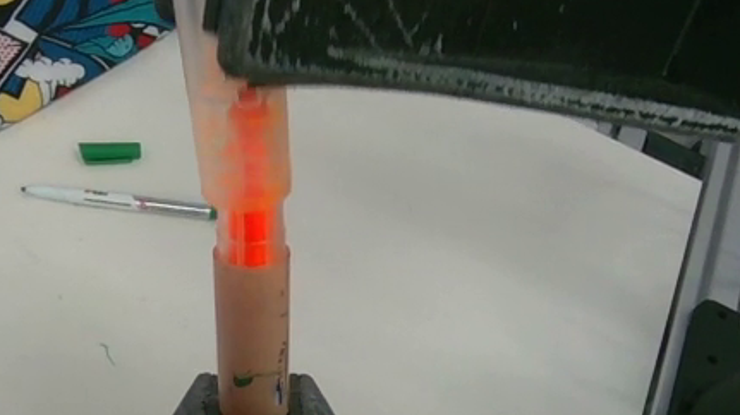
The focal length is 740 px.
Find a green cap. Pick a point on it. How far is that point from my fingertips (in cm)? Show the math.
Where the fingertips would meet: at (258, 388), depth ≈ 14.9 cm
Green cap: at (97, 151), depth ≈ 50.3 cm
Ahead = object depth - fingertip depth = 50.3 - 14.9 = 35.4 cm
Right of the fingertips ≈ -11.4 cm
Down from the fingertips ≈ -11.6 cm
Total distance = √(ahead² + right² + down²) = √(35.4² + (-11.4)² + (-11.6)²) = 39.0 cm
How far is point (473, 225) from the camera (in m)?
0.527
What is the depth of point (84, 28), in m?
0.543
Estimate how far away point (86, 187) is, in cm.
49.6
